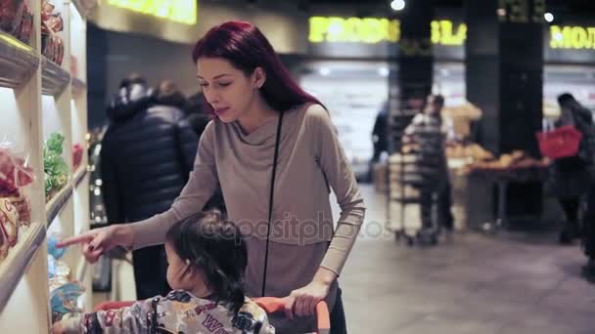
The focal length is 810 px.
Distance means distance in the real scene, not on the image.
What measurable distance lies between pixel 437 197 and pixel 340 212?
6.87m

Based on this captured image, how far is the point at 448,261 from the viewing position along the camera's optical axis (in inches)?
296

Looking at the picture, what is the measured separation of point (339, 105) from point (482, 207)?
6.94 metres

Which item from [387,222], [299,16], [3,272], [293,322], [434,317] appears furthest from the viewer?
[299,16]

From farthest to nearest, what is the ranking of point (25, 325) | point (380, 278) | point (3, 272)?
point (380, 278) > point (25, 325) > point (3, 272)

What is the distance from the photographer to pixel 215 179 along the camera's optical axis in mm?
2320

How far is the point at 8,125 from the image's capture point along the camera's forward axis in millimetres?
1745

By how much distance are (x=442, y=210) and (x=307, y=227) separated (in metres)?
7.45

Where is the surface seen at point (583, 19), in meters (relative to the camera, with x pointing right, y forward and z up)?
(3.23, 9.09, 1.67)

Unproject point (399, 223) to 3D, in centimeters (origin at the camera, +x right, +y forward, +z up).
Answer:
(123, 970, -68)

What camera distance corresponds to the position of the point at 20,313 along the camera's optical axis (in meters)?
1.73

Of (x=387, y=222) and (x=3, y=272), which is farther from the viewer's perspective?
(x=387, y=222)

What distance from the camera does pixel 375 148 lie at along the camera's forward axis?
14.9 meters

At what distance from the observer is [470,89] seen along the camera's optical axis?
10766 mm

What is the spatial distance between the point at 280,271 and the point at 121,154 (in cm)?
204

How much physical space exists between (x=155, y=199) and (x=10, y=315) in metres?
2.32

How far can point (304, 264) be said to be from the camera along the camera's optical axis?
2182 millimetres

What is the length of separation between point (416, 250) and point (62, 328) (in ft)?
21.6

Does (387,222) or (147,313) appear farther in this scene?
(387,222)

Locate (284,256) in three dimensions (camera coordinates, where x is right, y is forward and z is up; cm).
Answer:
(-4, 217, -24)

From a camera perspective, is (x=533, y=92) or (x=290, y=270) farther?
(x=533, y=92)

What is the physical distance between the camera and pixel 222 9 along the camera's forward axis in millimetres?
9234

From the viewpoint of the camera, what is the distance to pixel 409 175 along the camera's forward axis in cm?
859
